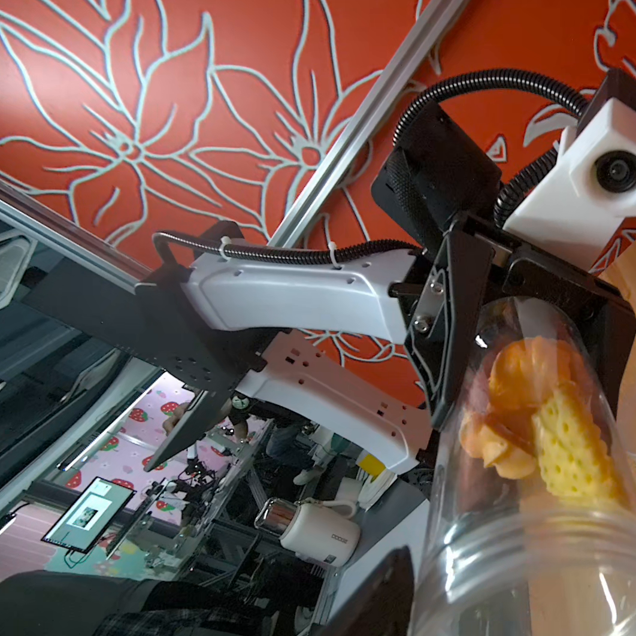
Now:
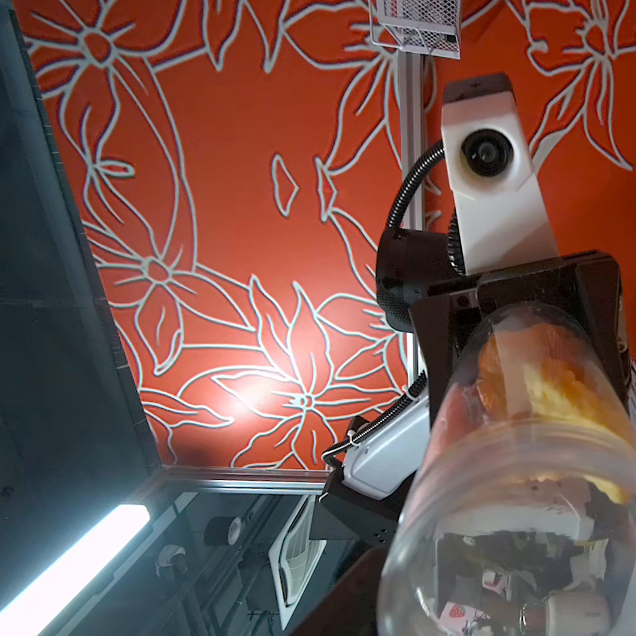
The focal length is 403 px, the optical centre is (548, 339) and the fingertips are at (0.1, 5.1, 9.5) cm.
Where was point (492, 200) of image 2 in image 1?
[589, 206]
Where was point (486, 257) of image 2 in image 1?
[533, 231]
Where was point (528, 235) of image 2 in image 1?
[581, 243]
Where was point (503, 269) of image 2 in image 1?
[542, 252]
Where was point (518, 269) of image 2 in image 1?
[556, 264]
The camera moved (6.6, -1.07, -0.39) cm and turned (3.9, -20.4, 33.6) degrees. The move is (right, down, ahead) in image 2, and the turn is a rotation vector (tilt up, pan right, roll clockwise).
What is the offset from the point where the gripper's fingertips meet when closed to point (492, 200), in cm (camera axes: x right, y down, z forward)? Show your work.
Same point in image 1: (589, 206)
Lens distortion: small
Corrected for the turn = (589, 206) rotated by (-3.9, 20.4, -33.6) degrees = (654, 184)
Parallax in x = 654 − 492 = 162 px
Pixels from centre = 654 − 548 = 106 px
Depth = (focal length × move right − pixels from centre × move ahead) ÷ parallax = (403 × 6.6 − 106 × (-0.39)) ÷ 162 = (2659.8 − (-41.34)) ÷ 162 = 2701.14 ÷ 162 = 16.7 cm
Right of the camera ≈ -2.3 cm
Down from the camera ≈ -5.4 cm
Offset = (right, down, depth) − fingertips = (-2.3, -5.4, 16.7) − (0.1, 5.1, 9.5) = (-2.4, -10.5, 7.2) cm
Between the fingers? no
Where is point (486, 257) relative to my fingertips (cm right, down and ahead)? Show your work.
Same point in image 1: (533, 231)
Lens distortion: small
Corrected for the turn = (533, 231) rotated by (-3.9, 20.4, -33.6) degrees = (620, 241)
Parallax in x = 620 − 486 = 134 px
Pixels from centre = 620 − 548 = 72 px
Depth = (focal length × move right − pixels from centre × move ahead) ÷ parallax = (403 × 6.6 − 72 × (-0.39)) ÷ 134 = (2659.8 − (-28.08)) ÷ 134 = 2687.88 ÷ 134 = 20.1 cm
Right of the camera ≈ -3.1 cm
Down from the camera ≈ -3.8 cm
Offset = (right, down, depth) − fingertips = (-3.1, -3.8, 20.1) − (0.1, 5.1, 9.5) = (-3.2, -8.9, 10.6) cm
Between the fingers? no
